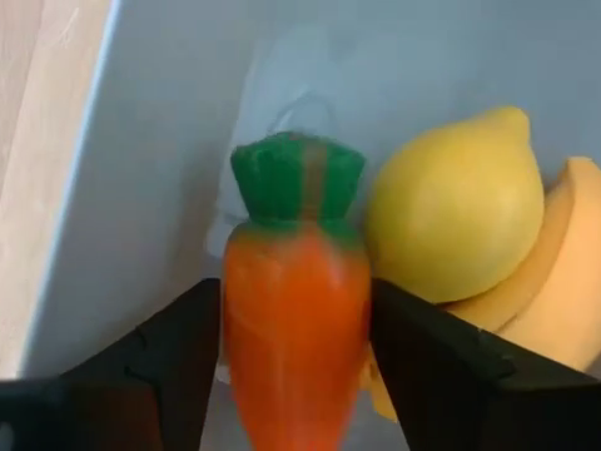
Straight-line distance, gripper fingertips to the orange carrot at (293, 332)? Report lengths in centimetres. Tell me briefly. Close to 2.4 centimetres.
Straight-line distance, gripper fingertips to the curved yellow banana? Report lengths in centimetres. Tell me briefly. Close to 7.1 centimetres.
